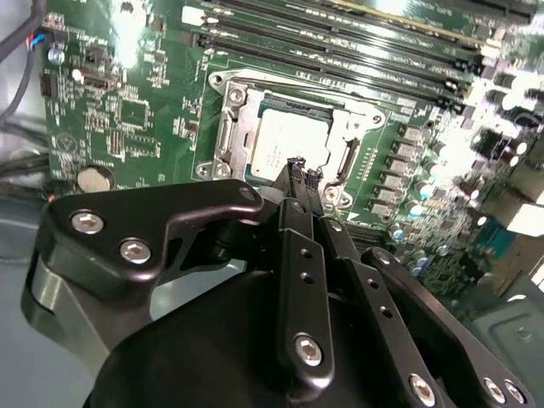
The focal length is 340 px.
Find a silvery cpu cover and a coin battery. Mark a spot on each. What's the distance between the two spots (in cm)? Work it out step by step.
Silvery cpu cover: at (234, 127), depth ≈ 19.3 cm
Coin battery: at (96, 178), depth ≈ 21.0 cm
Offset in the image plane ≈ 9.3 cm
Depth offset = 21.0 - 19.3 = 1.7 cm
Total distance = √(offset in the image plane² + depth offset²) = √(9.3² + 1.7²) = 9.5 cm
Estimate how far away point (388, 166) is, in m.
0.205
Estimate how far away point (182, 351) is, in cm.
6.1
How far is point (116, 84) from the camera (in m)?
0.187
